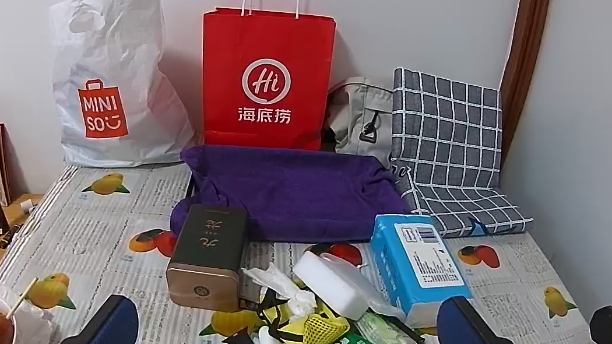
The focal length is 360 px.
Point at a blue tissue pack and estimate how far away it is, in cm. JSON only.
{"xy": [418, 271], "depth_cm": 40.1}
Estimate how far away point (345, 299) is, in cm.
33.6
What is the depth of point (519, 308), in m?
0.434
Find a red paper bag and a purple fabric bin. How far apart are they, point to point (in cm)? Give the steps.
Red paper bag: at (266, 63), depth ≈ 59.0 cm
Purple fabric bin: at (295, 195), depth ≈ 59.9 cm
Gap across the image ≈ 23.2 cm
Depth gap = 59.9 − 59.0 = 0.9 cm
Distance = √(gap across the image² + depth gap²) = √(23.2² + 0.9²) = 23.2 cm
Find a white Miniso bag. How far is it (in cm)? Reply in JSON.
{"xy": [120, 113], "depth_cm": 52.4}
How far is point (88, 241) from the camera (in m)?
0.455
